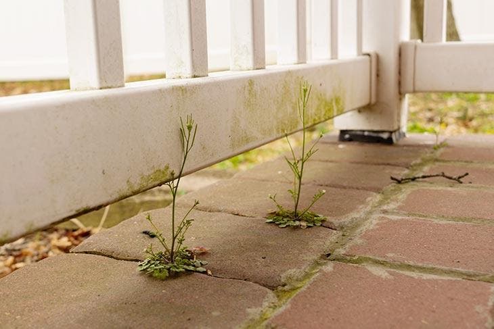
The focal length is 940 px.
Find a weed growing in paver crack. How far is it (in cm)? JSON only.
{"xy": [176, 249], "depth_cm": 115.4}
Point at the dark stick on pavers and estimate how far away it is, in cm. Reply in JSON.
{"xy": [429, 176], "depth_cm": 148.2}
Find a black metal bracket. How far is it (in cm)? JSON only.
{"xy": [371, 136], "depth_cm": 183.0}
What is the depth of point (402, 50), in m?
1.801
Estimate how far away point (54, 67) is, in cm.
215.8
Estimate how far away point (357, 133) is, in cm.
184.3
